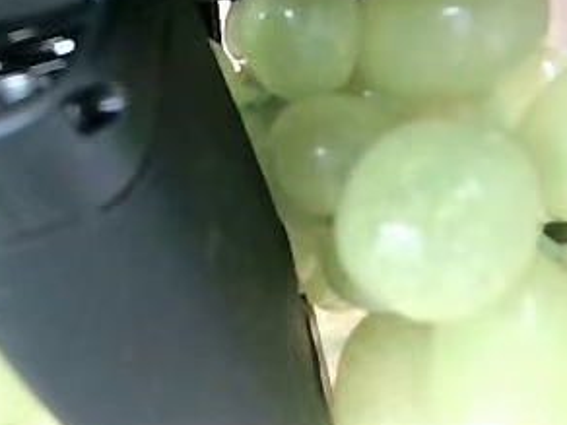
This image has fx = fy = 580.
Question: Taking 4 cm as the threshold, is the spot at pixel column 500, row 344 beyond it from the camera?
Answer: yes

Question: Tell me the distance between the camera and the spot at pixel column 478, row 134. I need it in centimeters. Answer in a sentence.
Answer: In camera coordinates, the spot at pixel column 478, row 134 has a depth of 6.8 cm.

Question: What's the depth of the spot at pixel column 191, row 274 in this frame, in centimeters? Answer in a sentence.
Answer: In this image, the depth of the spot at pixel column 191, row 274 is roughly 6.2 cm.

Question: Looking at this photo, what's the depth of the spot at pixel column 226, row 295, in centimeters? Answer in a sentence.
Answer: Along the camera's viewing axis, the spot at pixel column 226, row 295 is 6.6 cm out.

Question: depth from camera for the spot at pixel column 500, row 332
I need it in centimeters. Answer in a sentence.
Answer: The spot at pixel column 500, row 332 has a depth from the camera of 7.7 cm.

